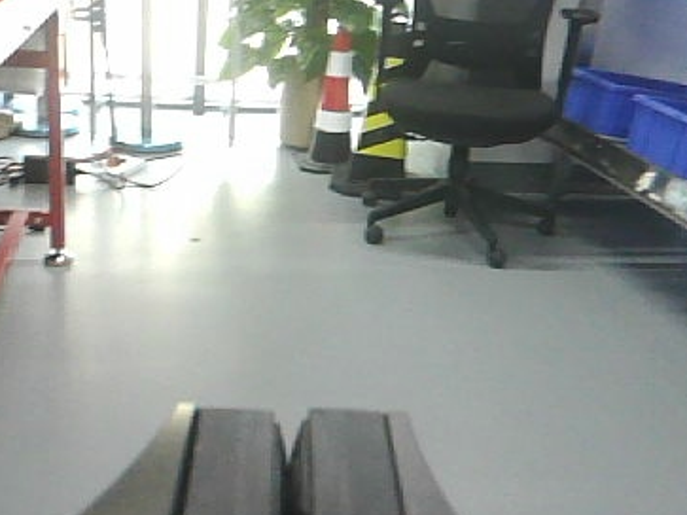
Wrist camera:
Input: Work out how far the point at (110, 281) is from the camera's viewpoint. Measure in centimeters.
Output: 236.9 centimeters.
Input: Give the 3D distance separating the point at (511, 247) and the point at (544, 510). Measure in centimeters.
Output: 134.8 centimeters.
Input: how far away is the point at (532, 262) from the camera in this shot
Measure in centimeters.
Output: 274.6 centimeters.
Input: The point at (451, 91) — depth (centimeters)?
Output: 278.3 centimeters.
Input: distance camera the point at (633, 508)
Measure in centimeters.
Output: 163.5 centimeters.
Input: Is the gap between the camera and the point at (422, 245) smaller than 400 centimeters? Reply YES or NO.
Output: YES.
